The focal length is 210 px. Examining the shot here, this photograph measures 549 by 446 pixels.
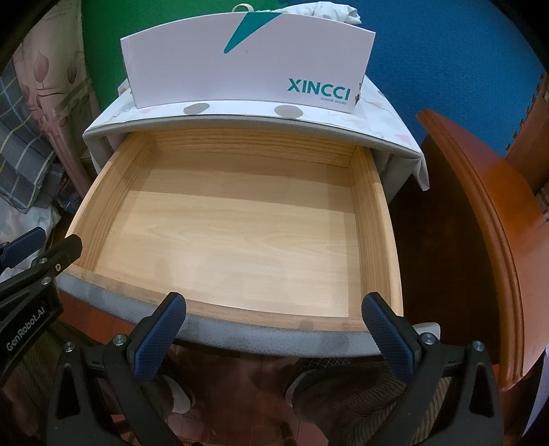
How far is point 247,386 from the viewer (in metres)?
0.43

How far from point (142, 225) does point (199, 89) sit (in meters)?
0.21

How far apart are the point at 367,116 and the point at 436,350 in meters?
0.26

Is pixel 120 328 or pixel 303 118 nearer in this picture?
pixel 303 118

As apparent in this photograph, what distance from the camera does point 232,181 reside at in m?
0.33

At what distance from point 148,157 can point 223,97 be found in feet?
0.76

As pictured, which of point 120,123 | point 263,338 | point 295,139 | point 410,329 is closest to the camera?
point 410,329

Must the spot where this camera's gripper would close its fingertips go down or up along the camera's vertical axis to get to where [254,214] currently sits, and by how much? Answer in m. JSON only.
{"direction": "up", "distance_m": 0.063}

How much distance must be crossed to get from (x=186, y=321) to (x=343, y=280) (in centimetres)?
20.2

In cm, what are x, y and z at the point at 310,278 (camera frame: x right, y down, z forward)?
(4.7, 5.7, 25.8)

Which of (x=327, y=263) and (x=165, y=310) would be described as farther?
(x=327, y=263)

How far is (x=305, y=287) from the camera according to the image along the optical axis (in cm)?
25.2

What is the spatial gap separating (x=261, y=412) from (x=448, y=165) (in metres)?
0.65

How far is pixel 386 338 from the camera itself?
0.07m

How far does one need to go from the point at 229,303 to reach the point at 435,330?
218 mm

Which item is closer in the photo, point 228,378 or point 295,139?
point 295,139

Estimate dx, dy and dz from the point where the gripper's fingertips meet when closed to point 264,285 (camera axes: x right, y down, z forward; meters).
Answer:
(-0.011, 0.027, 0.121)

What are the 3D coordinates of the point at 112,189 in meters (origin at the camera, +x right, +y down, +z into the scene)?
(-0.257, -0.070, 0.262)

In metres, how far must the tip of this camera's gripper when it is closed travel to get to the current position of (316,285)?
0.14

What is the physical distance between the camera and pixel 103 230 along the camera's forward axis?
252 mm

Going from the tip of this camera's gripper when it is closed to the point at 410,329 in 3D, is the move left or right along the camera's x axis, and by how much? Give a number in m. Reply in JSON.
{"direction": "right", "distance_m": 0.054}

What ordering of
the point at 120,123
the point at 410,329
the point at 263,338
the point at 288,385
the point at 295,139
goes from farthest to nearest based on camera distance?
the point at 288,385
the point at 295,139
the point at 120,123
the point at 263,338
the point at 410,329

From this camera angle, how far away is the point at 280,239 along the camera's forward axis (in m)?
0.28

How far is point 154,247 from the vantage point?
26.3 centimetres

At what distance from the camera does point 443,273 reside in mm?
227

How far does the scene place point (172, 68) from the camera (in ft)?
0.56

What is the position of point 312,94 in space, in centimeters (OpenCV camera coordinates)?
(4.5, -15.7, 20.0)
